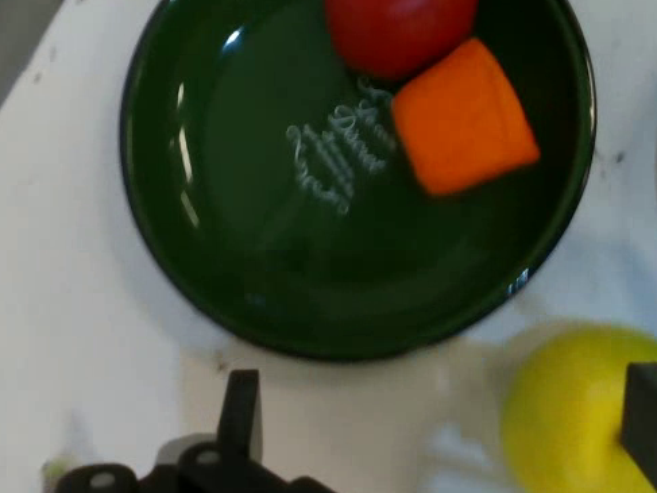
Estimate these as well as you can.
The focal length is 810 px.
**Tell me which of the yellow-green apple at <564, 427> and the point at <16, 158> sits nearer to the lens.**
the yellow-green apple at <564, 427>

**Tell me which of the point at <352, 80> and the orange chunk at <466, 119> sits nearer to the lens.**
the orange chunk at <466, 119>

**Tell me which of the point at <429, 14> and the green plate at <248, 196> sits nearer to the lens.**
the point at <429, 14>

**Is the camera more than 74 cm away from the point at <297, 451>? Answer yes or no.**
no

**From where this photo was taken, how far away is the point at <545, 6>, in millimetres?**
~379 mm

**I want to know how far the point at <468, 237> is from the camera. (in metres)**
~0.395 m

